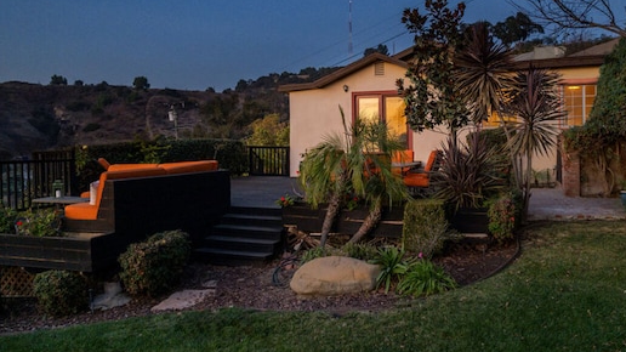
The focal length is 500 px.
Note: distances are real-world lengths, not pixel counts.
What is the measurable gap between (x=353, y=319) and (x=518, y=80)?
5.12 meters

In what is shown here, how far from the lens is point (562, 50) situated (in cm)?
1504

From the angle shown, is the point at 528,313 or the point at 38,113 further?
the point at 38,113

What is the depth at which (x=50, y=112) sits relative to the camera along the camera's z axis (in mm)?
34784

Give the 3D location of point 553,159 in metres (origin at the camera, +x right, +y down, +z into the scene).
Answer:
(5.98, -0.41, 12.21)

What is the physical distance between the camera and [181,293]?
583 cm

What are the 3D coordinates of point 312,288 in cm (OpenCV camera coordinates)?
(0, 114, 509)

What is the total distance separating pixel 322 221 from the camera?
22.8 feet

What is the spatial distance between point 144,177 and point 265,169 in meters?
9.00

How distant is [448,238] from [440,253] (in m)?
0.20

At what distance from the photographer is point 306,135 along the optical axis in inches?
559

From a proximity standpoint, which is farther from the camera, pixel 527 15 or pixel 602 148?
pixel 602 148

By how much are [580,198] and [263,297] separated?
23.5 ft

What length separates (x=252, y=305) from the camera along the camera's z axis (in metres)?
5.16

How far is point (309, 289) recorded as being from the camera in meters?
5.10

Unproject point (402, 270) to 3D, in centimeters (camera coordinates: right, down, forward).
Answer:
(93, 98, 519)

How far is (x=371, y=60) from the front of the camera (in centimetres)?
1295

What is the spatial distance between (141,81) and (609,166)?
119 ft

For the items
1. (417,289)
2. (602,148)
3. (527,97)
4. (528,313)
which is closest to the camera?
(528,313)

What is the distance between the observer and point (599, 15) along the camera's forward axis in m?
5.73

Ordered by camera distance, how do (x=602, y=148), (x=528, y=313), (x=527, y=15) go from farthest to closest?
1. (x=602, y=148)
2. (x=527, y=15)
3. (x=528, y=313)

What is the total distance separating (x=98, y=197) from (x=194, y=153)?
24.4 feet

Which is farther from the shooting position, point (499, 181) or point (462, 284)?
point (499, 181)
